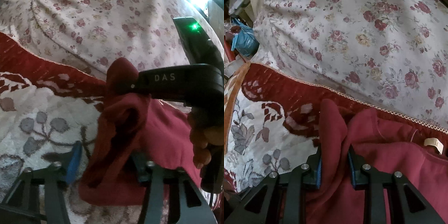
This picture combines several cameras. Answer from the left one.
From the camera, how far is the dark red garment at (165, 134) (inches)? 6.6
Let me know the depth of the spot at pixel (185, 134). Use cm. 20.5
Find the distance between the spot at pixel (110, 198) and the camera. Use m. 0.080
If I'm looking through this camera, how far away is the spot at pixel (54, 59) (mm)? 249
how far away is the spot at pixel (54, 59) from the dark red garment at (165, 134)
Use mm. 334
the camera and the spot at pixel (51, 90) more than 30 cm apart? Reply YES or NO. NO.
